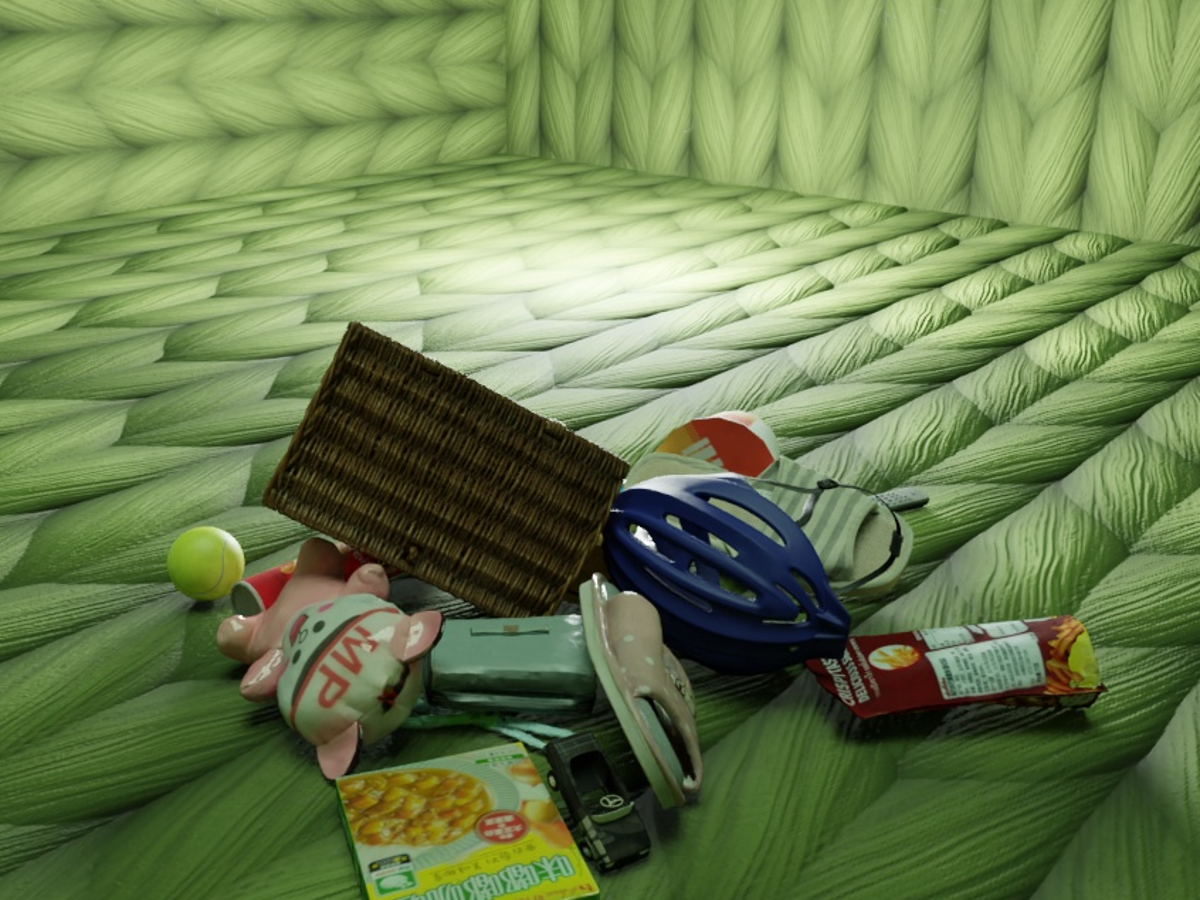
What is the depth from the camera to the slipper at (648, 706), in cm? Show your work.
Edge pixels: (593, 573), (697, 792)
Real size across the line of sight ≈ 17.6 cm
Size in the image = √((697 − 593)² + (792 − 573)²) = 242 px
Focal length ≈ 1300 px
Depth = focal length × real size / size in the image = 1300 × 17.6 / 242 = 94.5 cm
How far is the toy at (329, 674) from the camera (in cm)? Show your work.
Edge pixels: (281, 586), (409, 714)
Real size across the line of sight ≈ 13.6 cm
Size in the image = √((409 − 281)² + (714 − 586)²) = 181 px
Depth = focal length × real size / size in the image = 1300 × 13.6 / 181 = 97.7 cm
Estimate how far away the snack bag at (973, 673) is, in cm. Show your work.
Edge pixels: (810, 671), (1096, 656)
Real size across the line of sight ≈ 22.1 cm
Size in the image = √((1096 − 810)² + (671 − 656)²) = 286 px
Depth = focal length × real size / size in the image = 1300 × 22.1 / 286 = 100.5 cm
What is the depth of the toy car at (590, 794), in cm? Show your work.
Edge pixels: (562, 737), (628, 865)
Real size across the line of sight ≈ 9.3 cm
Size in the image = √((628 − 562)² + (865 − 737)²) = 144 px
Depth = focal length × real size / size in the image = 1300 × 9.3 / 144 = 84.0 cm
